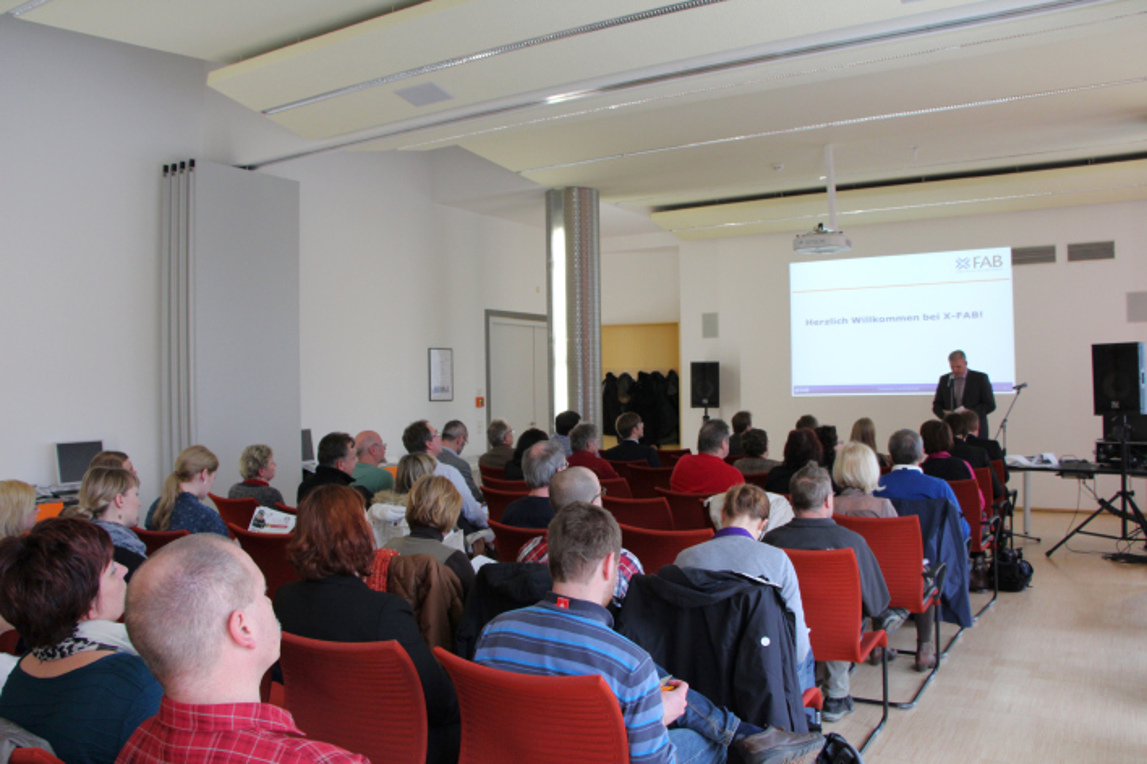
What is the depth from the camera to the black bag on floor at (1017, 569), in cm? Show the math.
Opposite edges: (1015, 548), (1015, 592)
Physical size across the view ~ 28.3 cm
Size in the image = 592 - 548 = 44 px
Focal length ~ 820 px
Distance = focal length * physical size / size in the image = 820 * 28.3 / 44 = 527.4 cm
